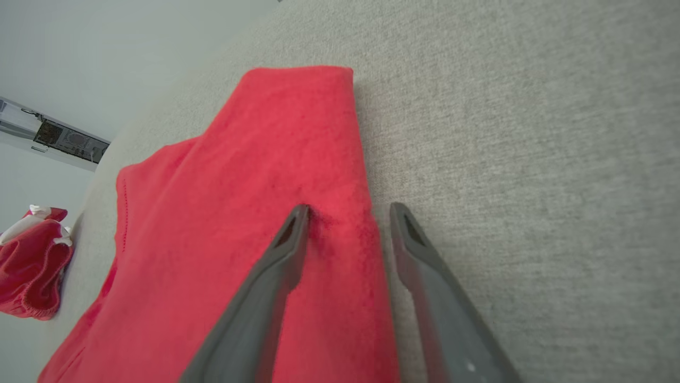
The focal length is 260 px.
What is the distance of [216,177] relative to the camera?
12.4 cm

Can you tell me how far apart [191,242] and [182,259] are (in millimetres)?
10

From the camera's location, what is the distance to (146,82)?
0.802 meters

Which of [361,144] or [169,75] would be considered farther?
[169,75]

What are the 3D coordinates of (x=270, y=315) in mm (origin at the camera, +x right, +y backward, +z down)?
(-18, -67, 32)

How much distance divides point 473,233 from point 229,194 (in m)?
0.104

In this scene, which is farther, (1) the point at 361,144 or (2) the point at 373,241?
(1) the point at 361,144

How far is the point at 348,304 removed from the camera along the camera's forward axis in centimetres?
9.5

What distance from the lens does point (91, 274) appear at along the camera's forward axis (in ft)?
1.008

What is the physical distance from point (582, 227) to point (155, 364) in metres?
0.181

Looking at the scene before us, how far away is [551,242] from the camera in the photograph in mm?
80

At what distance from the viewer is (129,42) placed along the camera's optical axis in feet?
2.201

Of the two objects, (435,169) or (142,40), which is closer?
(435,169)

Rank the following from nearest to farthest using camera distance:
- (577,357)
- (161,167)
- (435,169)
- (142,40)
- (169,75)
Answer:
(577,357)
(435,169)
(161,167)
(142,40)
(169,75)

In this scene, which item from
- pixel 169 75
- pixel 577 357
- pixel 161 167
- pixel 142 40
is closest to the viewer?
pixel 577 357

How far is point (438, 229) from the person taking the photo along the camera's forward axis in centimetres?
9.9

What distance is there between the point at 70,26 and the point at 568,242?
1028mm

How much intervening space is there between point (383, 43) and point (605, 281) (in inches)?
5.69

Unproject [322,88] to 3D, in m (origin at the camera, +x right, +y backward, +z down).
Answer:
(-0.008, -0.121, -0.047)

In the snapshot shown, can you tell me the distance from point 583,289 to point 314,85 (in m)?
0.123

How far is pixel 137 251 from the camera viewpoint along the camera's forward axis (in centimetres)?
13.8

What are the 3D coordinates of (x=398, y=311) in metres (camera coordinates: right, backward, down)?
(0.022, -0.099, 0.046)

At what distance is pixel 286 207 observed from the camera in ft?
0.372
